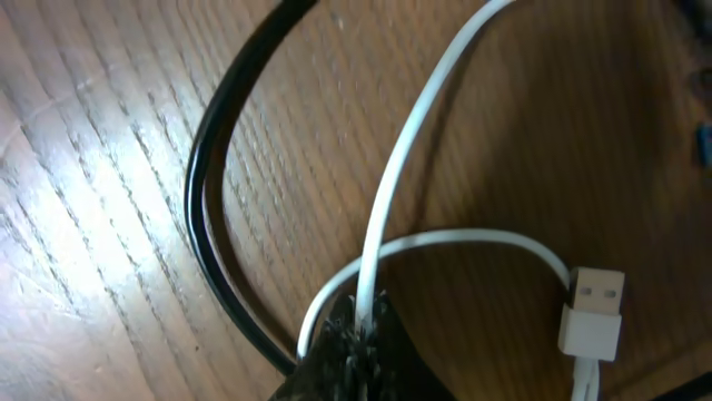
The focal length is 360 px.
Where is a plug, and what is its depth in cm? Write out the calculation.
Location: (590, 330)
Opposite edges: (585, 357), (599, 270)
Size in pixels = sqrt((599 - 585)^2 + (357 - 270)^2) = 88 px
Actual size: about 2.6 cm
Distance from the camera = focal length * actual size / size in pixels = 360 * 2.6 / 88 = 10.6 cm
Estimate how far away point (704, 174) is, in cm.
10.5
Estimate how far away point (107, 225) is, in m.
0.10
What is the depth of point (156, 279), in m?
0.10
